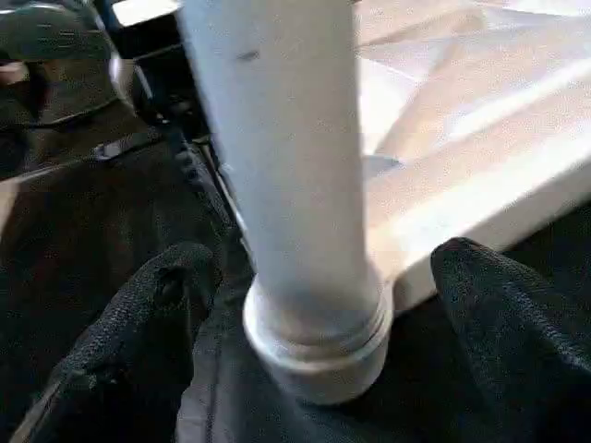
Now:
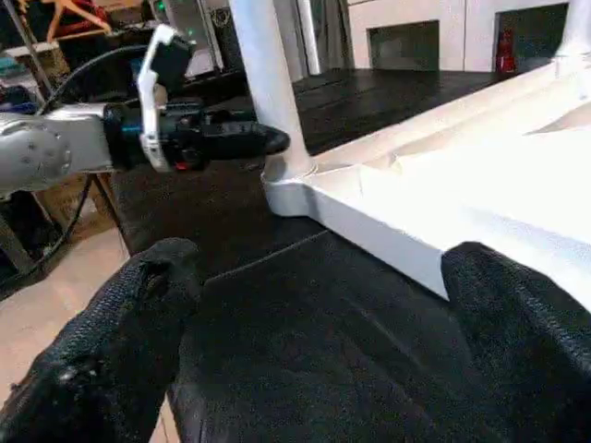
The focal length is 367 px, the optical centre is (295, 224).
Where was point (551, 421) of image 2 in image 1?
on the gripper
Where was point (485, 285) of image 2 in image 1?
on the gripper
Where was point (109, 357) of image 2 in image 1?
on the gripper
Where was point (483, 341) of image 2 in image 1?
on the gripper
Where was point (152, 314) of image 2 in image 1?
on the gripper
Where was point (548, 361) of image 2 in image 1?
on the gripper
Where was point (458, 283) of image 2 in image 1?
on the gripper
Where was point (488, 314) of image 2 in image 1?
on the gripper
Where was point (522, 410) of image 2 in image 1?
on the gripper
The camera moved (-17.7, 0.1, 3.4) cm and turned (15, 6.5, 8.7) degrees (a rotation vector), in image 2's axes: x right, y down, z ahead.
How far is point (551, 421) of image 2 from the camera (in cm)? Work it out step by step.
Same point in image 1: it moves with the camera, so can't triangulate
Estimated depth ≈ 6.1 cm
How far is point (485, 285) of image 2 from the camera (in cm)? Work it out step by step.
Same point in image 1: it moves with the camera, so can't triangulate
Estimated depth ≈ 7.6 cm
